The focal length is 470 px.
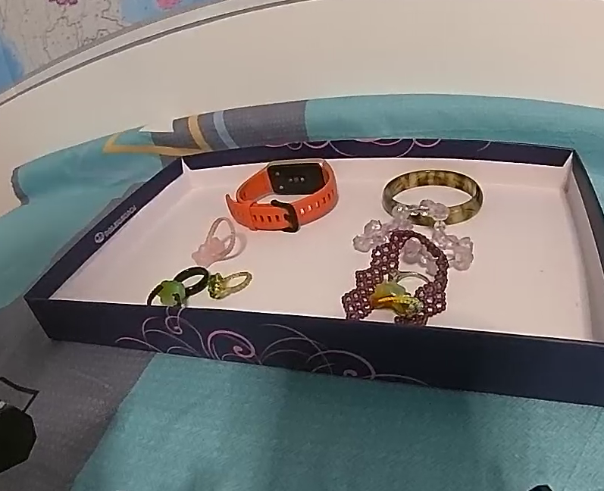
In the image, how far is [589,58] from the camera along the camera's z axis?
29.4cm

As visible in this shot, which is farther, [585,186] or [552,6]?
[552,6]

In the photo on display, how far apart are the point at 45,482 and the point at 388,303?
170mm

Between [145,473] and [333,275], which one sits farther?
[333,275]

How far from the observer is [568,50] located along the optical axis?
299 millimetres

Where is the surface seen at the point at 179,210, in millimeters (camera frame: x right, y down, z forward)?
(-93, -30, 351)

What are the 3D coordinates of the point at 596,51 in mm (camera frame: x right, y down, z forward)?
(219, -169, 289)

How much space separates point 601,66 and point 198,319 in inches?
13.52

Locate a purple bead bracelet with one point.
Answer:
[400, 283]

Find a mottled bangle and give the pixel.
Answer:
(430, 193)

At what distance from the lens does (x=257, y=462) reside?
0.150 m

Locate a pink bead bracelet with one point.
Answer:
(219, 242)

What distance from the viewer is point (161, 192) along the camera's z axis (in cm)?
35.3

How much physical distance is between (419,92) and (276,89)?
12.7 centimetres

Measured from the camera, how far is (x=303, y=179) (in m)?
0.317

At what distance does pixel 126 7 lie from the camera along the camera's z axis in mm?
410

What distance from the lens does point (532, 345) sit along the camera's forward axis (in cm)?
13.5

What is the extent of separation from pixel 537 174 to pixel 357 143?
0.123 m

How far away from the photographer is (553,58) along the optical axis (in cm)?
30.7

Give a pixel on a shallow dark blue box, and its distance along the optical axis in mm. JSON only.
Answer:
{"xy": [325, 362], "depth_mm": 175}

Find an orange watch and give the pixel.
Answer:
[283, 195]

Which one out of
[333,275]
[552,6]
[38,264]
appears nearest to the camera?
[333,275]
